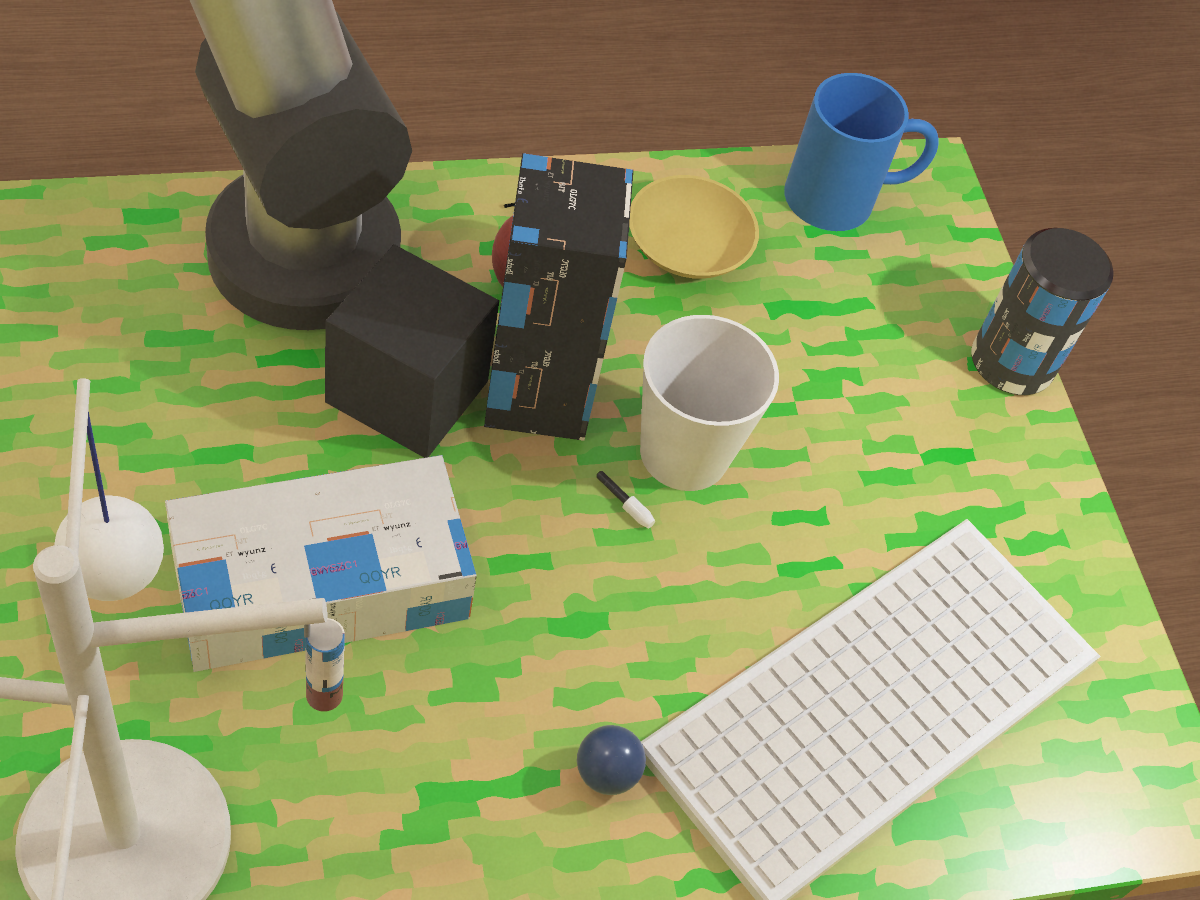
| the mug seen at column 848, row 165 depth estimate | 1.28 m |
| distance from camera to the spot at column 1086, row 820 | 1.08 m |
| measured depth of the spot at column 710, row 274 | 1.26 m |
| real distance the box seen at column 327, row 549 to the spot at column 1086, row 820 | 0.51 m |
